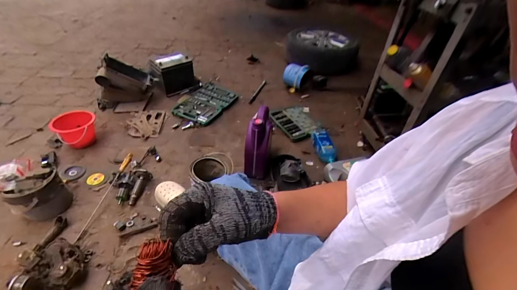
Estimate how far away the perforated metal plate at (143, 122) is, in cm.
137.1
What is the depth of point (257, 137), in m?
1.04
